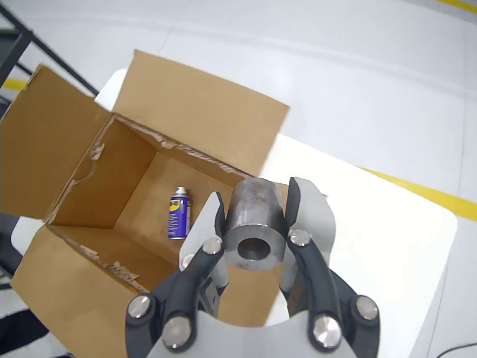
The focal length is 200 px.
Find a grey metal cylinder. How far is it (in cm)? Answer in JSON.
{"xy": [255, 224], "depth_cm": 9.2}
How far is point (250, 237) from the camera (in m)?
0.095
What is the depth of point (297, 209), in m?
0.095
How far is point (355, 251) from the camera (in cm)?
41.7
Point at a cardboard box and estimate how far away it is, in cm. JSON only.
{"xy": [71, 294], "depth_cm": 28.5}
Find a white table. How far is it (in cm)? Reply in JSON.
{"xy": [376, 224], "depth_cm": 42.6}
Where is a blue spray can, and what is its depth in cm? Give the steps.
Position in the image: (179, 213)
Edges: (178, 239), (180, 186)
Size in the image = sqrt((180 - 178)^2 + (239 - 186)^2) = 53 px
Real size ≈ 11.2 cm
Distance = focal length * real size / size in the image = 200 * 11.2 / 53 = 42.3 cm
